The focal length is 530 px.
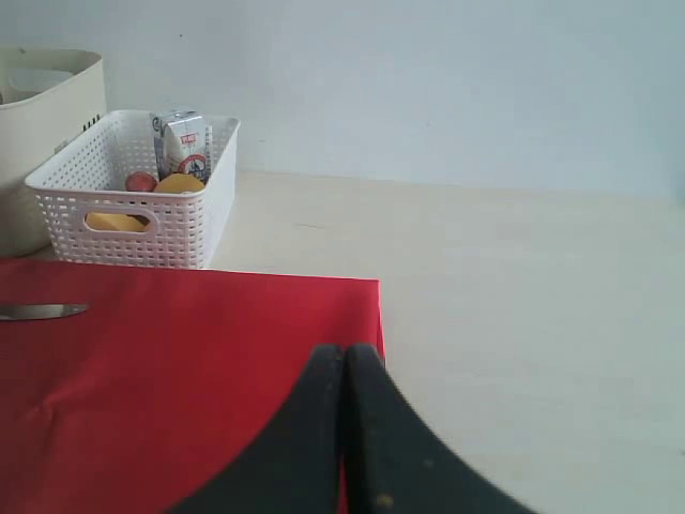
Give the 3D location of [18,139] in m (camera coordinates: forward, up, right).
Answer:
(0.447, 0.080, -0.270)

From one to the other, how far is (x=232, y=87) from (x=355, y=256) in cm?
28.0

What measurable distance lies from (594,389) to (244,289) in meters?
0.28

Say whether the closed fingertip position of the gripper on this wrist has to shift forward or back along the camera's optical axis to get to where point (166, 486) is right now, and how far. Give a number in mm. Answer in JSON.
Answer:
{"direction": "forward", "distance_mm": 175}

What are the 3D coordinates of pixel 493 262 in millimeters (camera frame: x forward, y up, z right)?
(534, -27, 154)

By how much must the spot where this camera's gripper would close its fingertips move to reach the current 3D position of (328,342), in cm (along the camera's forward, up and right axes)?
(27.9, -4.9, -0.9)

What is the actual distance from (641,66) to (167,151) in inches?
21.20

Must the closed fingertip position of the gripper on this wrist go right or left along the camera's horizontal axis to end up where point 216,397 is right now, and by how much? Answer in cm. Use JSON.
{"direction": "left", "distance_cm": 8.2}

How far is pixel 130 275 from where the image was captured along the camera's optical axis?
456mm

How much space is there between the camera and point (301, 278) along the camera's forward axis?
1.524ft

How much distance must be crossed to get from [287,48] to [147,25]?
0.17m

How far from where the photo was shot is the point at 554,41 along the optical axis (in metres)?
0.60

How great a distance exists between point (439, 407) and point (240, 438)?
0.14m

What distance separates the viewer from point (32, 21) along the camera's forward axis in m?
0.63

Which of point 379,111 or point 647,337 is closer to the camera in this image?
point 647,337

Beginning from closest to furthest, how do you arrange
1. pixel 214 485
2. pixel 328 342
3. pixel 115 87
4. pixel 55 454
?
pixel 214 485
pixel 55 454
pixel 328 342
pixel 115 87

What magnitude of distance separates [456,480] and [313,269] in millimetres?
442

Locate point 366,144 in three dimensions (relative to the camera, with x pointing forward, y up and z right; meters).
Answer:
(0.677, 0.118, 0.033)

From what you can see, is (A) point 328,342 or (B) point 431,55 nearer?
(A) point 328,342

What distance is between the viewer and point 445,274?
510 mm

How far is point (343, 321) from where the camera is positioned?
42.0 cm

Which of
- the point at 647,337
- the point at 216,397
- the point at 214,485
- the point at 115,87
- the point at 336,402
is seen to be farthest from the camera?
the point at 115,87

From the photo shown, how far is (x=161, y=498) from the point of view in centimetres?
28.9

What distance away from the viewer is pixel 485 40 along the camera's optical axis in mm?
603

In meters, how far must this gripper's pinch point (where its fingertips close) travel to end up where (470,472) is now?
0.05

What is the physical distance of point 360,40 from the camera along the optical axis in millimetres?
612

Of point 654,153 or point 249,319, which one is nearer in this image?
point 249,319
